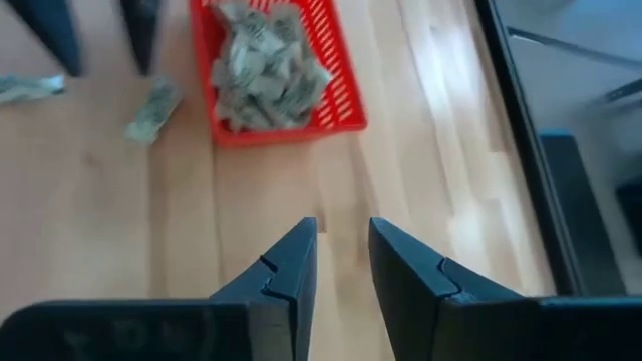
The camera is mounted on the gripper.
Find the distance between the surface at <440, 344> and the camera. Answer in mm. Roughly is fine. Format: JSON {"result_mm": 62}
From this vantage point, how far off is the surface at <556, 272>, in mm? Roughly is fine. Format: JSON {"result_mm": 364}
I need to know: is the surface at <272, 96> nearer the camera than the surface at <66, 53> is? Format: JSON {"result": false}
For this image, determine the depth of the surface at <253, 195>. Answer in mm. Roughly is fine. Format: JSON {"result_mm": 249}
